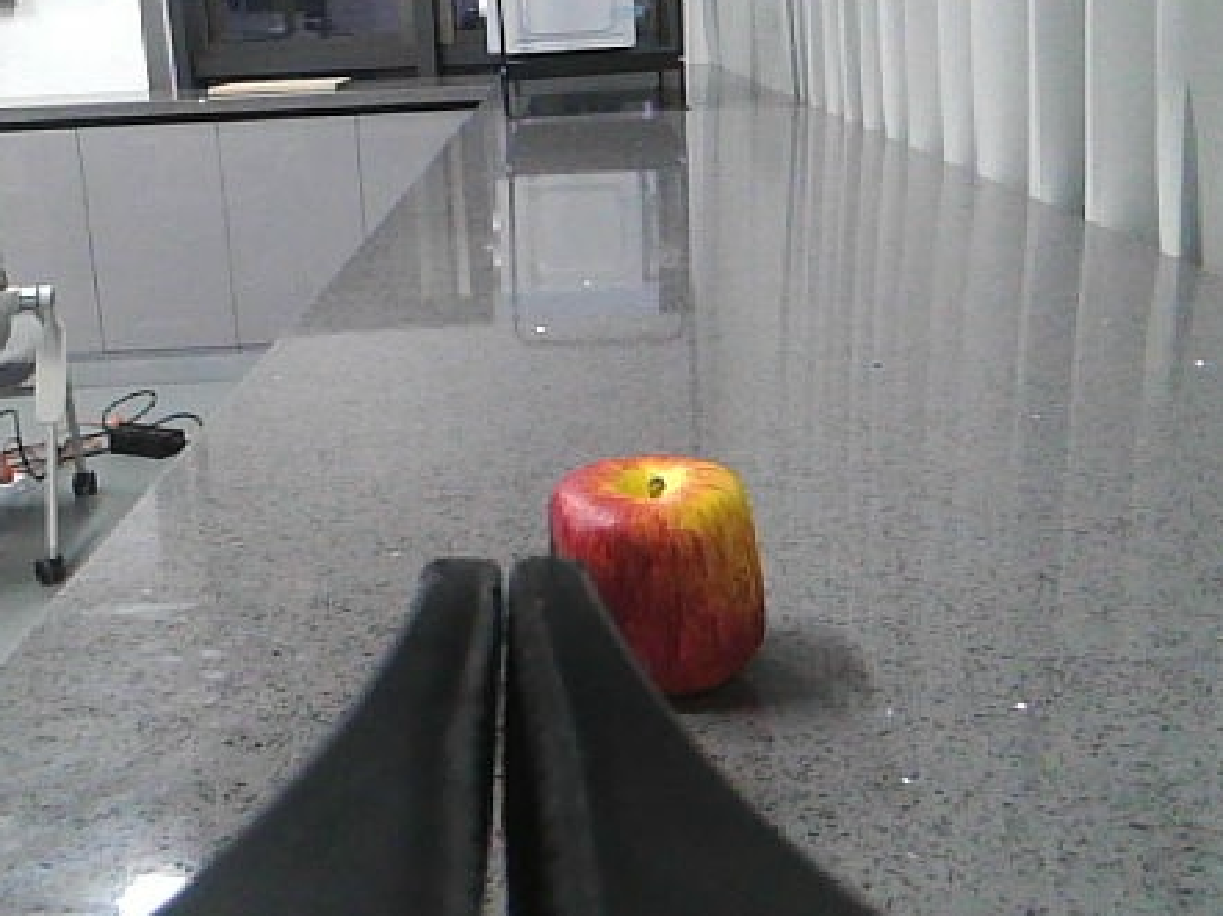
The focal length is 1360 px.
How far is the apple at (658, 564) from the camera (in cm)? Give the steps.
True size ≈ 7.8 cm
Opposite edges: (640, 453), (680, 696)
Size in pixels = √((680 - 640)² + (696 - 453)²) = 246 px
Distance = focal length · true size / size in pixels = 1360 · 7.8 / 246 = 43.1 cm
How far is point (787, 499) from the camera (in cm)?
58.7
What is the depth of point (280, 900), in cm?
7.4
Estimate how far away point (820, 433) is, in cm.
67.3
